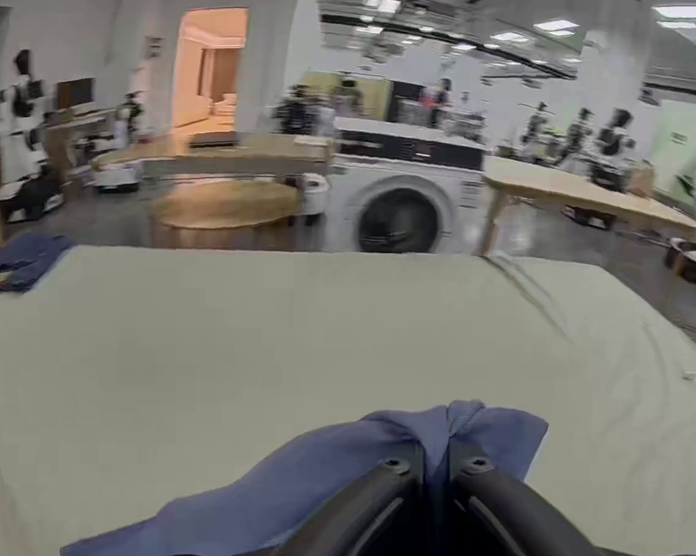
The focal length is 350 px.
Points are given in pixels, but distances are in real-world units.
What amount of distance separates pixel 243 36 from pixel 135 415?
6223 mm

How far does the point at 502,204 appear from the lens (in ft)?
4.445

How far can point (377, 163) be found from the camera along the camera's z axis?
1.208 meters

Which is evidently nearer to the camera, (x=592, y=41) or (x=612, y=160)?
(x=612, y=160)

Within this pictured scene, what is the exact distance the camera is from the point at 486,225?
4.641 ft

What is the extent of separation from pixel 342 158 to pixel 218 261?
602 mm

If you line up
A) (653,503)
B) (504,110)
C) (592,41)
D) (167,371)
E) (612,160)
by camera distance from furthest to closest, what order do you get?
(504,110) → (592,41) → (612,160) → (167,371) → (653,503)

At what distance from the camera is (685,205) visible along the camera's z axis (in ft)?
9.379

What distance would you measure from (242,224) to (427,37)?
24.388 feet

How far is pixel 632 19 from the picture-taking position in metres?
3.668

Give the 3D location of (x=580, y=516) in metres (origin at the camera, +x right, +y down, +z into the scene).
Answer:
(0.268, 0.300, 0.294)

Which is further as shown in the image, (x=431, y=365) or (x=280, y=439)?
(x=431, y=365)

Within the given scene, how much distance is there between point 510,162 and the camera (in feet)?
5.764

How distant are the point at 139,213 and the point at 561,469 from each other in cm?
328.2

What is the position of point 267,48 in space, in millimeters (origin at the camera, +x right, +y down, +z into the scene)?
(-1522, -3722, 4957)

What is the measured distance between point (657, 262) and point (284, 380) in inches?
164.48

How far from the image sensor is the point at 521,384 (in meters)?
0.508

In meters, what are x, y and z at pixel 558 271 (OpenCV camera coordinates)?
(0.618, -0.022, 0.902)

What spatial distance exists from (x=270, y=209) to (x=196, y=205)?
38.1 cm

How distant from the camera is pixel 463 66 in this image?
648.6 cm

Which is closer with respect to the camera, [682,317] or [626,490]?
[626,490]

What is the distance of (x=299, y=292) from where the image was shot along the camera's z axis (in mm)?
733

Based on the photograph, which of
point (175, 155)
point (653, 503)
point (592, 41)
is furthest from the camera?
point (592, 41)
